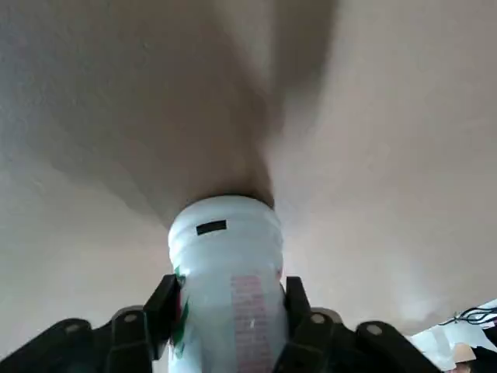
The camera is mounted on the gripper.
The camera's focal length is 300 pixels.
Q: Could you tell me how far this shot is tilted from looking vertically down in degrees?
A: 55 degrees.
